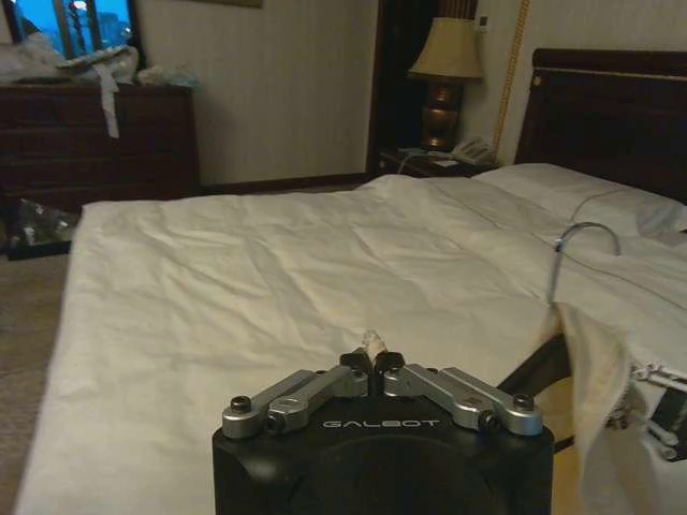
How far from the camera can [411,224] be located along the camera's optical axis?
1.49 metres

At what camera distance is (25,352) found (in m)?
1.69

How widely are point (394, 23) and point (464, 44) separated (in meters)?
1.31

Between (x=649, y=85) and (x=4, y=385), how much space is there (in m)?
2.74

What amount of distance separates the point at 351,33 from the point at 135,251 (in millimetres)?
3054

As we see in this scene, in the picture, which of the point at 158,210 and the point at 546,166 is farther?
the point at 546,166

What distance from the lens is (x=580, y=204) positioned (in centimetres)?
166.6

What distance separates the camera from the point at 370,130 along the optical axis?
379.9 cm

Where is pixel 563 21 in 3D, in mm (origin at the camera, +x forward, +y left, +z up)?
(2047, -1059, 1175)

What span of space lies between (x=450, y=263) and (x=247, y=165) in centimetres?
273.8

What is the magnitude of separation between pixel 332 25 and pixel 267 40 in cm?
55.5

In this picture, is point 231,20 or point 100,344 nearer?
point 100,344

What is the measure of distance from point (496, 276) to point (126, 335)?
893mm

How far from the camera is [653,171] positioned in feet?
5.72

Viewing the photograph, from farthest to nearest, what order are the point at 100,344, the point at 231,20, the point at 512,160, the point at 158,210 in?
the point at 231,20 → the point at 512,160 → the point at 158,210 → the point at 100,344

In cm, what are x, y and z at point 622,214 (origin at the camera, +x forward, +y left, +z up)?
(154.2, -101.4, 17.8)

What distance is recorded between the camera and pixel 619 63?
1.78 meters

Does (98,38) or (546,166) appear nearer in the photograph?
(546,166)

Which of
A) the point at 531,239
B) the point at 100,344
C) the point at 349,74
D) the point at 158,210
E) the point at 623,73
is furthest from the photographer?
the point at 349,74

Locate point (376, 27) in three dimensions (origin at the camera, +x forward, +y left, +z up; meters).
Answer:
(3.508, -0.252, 1.965)

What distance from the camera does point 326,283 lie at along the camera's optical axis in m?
1.06

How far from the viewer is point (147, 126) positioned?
2.64 meters

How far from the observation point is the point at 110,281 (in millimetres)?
1009
